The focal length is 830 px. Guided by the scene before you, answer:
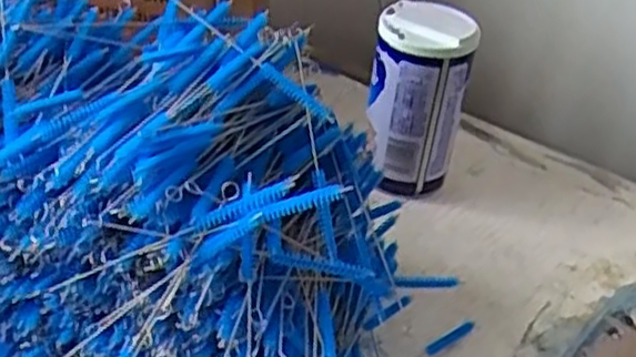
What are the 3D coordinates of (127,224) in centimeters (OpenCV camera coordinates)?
(-8.2, 2.0, 35.8)

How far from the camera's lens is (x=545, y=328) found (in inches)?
19.86

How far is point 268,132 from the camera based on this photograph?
0.418 meters

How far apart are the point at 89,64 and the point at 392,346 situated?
0.233 metres

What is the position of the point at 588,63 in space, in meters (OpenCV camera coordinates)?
(0.227, -0.096, 0.698)

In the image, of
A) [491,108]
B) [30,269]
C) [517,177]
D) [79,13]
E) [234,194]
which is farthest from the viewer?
[491,108]

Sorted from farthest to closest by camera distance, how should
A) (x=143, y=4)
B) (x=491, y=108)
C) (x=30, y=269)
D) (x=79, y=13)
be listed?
(x=491, y=108)
(x=143, y=4)
(x=79, y=13)
(x=30, y=269)

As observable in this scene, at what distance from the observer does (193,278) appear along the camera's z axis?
0.369 metres

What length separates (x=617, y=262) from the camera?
561 mm

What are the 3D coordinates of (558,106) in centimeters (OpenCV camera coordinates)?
(20.8, -6.2, 72.1)

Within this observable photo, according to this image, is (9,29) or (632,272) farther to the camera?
(632,272)

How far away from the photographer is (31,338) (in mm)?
426

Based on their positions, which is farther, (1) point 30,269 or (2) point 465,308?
(2) point 465,308

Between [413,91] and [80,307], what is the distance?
25.3 cm

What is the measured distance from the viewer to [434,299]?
51.0 cm

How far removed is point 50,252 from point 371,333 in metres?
0.186

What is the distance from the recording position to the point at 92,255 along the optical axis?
0.383 metres

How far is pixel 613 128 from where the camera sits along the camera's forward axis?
28.05 inches

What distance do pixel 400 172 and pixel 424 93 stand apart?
6.9cm

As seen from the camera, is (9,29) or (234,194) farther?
(9,29)

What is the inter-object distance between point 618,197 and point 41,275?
1.383 ft

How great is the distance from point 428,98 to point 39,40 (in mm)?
243

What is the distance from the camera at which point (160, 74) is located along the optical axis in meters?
0.421
